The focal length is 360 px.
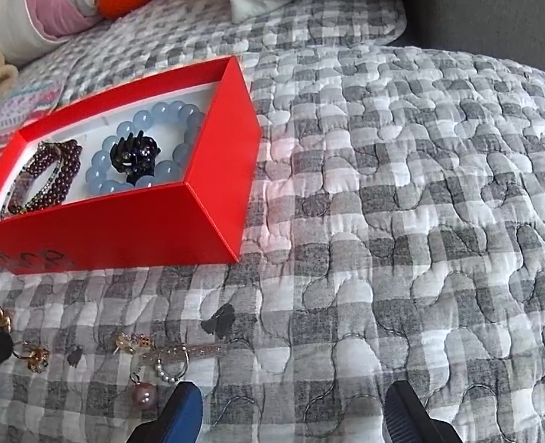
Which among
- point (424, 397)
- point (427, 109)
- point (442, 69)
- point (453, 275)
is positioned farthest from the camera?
point (442, 69)

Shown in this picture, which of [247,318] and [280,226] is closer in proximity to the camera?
[247,318]

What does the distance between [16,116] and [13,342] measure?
1.720ft

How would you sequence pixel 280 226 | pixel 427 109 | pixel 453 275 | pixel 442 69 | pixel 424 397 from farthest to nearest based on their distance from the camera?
pixel 442 69
pixel 427 109
pixel 280 226
pixel 453 275
pixel 424 397

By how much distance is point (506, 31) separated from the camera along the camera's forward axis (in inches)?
9.86

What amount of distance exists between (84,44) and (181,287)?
0.783 metres

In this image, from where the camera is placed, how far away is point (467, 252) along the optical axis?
147 millimetres

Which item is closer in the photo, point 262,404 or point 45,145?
point 262,404

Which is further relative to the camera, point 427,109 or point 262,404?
point 427,109

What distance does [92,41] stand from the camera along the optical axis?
68.5 centimetres

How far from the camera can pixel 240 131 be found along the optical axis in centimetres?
18.4

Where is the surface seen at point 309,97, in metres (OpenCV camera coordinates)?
(0.024, -0.085, 0.237)

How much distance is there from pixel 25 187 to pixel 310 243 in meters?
0.193

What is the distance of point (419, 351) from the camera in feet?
0.417

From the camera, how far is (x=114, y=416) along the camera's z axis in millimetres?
139

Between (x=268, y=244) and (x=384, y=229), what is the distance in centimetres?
5.6

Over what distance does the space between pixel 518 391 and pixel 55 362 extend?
0.226 metres

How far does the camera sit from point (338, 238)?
0.553 ft

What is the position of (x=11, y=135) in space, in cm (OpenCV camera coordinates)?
(-43.5, -17.0, 48.7)

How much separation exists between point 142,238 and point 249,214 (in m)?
0.056

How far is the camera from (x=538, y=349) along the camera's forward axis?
0.374 feet

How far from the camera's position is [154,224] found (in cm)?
14.9

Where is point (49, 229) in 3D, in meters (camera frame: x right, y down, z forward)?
(-0.112, -0.002, 0.159)
